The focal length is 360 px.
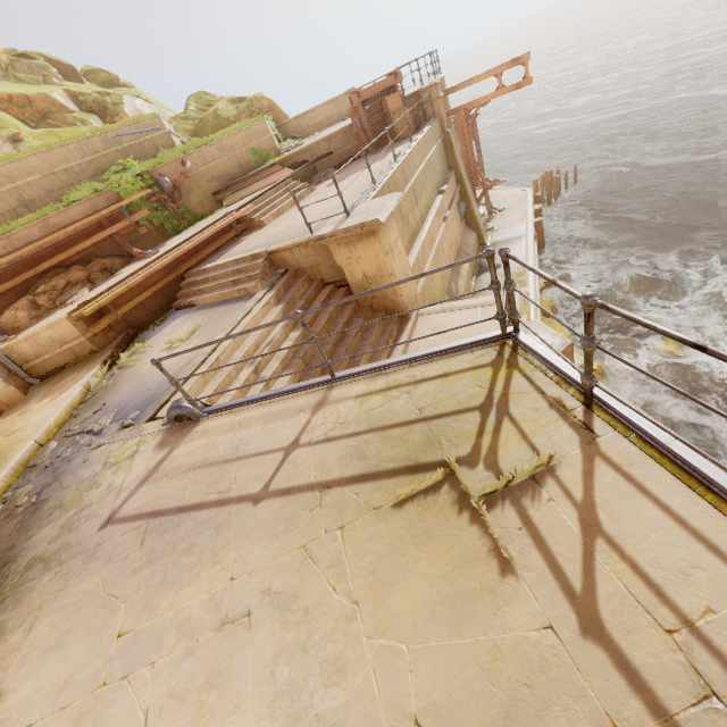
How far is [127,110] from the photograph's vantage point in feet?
61.0

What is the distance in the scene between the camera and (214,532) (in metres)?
3.39

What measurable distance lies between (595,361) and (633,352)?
1.49 m

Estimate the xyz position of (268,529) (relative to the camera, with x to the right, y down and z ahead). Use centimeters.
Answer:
(-83, 145, 318)

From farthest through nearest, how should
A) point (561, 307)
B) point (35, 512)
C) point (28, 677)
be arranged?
point (561, 307)
point (35, 512)
point (28, 677)

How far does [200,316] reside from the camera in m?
8.62

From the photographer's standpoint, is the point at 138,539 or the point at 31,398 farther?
the point at 31,398

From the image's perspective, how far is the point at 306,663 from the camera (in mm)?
2291

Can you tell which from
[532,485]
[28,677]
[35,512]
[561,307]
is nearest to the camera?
[532,485]

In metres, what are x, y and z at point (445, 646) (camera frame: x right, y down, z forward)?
(0.47, 1.63, 2.09)

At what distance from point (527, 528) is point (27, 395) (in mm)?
10449

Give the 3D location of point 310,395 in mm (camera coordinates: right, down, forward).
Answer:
(-649, 398, 4465)

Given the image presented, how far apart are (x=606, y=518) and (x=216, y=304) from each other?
864 centimetres

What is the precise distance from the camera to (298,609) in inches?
101

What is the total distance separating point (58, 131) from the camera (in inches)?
574

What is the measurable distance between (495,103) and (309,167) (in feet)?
220

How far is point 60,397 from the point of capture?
24.0 ft

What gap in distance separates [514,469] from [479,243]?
17039 millimetres

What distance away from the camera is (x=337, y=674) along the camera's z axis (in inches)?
86.1

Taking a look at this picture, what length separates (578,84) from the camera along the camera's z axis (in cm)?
5003

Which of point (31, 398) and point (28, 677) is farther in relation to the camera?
point (31, 398)

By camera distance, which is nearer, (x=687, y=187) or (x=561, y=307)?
(x=561, y=307)

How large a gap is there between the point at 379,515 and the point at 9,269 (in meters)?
12.0
